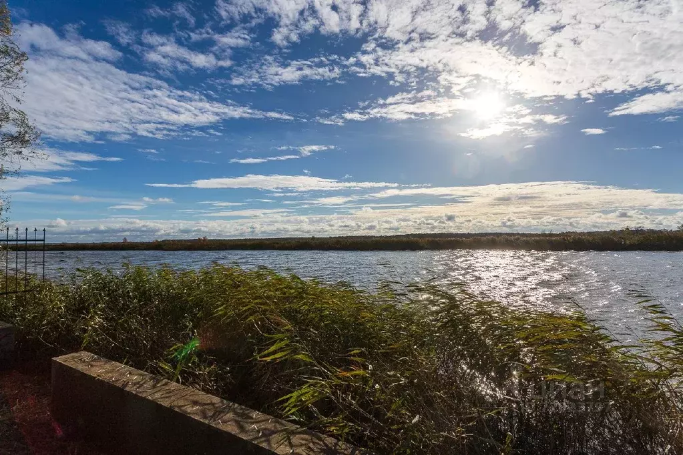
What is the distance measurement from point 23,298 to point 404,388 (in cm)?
762

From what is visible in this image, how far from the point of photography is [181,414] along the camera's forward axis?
9.39 ft

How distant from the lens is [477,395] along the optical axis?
3.20m

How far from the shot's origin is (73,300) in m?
6.65

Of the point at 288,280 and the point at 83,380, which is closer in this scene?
the point at 83,380

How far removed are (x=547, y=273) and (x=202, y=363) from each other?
78.4 feet

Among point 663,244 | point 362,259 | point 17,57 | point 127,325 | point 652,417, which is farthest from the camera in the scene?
point 663,244

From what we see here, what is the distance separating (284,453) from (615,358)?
2809mm

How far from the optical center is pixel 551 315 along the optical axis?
4348 mm

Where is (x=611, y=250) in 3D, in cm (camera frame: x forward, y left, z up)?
(4831, -3099, -265)

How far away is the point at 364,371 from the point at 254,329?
2.06 meters

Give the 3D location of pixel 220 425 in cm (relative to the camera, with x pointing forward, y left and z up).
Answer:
(267, 77, -126)

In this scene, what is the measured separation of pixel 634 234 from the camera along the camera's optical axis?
2072 inches

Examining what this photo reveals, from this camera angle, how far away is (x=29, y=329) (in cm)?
605

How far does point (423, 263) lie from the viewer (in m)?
28.9

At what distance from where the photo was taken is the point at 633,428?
115 inches

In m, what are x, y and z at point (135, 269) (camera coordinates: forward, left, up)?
(7.24, 3.54, -0.73)

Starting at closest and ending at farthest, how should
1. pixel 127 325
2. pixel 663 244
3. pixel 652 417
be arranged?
1. pixel 652 417
2. pixel 127 325
3. pixel 663 244

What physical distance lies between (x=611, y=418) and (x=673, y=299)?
15503 mm

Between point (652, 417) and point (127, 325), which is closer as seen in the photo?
point (652, 417)

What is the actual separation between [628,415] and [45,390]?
562 cm

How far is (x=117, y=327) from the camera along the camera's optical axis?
5242 millimetres

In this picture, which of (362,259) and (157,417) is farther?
(362,259)
